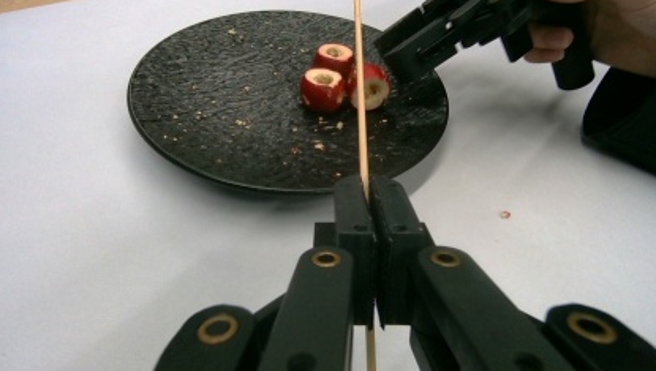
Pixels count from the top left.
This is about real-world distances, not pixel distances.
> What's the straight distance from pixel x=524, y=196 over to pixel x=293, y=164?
14 cm
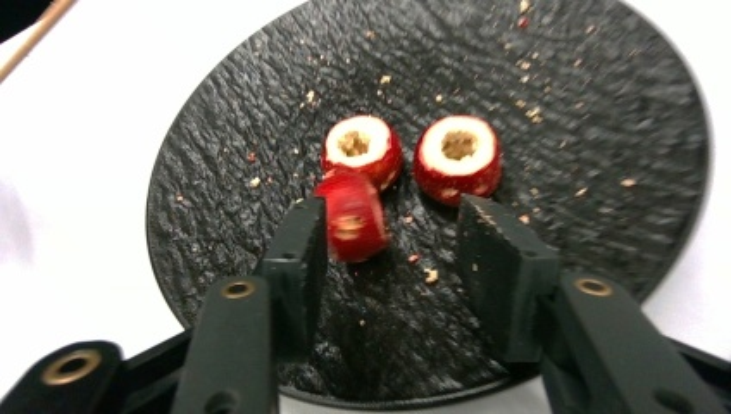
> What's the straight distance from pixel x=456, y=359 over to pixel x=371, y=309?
3 cm
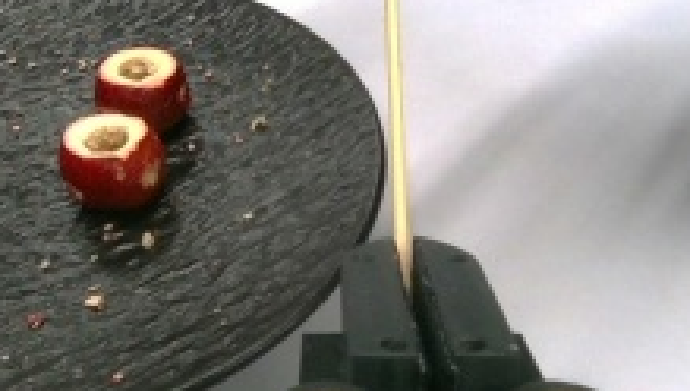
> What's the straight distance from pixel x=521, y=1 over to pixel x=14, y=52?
23 cm
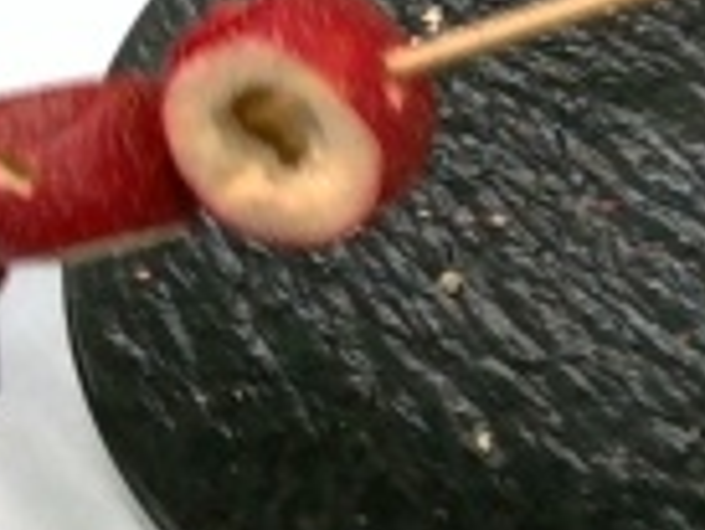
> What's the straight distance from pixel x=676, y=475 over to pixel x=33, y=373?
12 cm
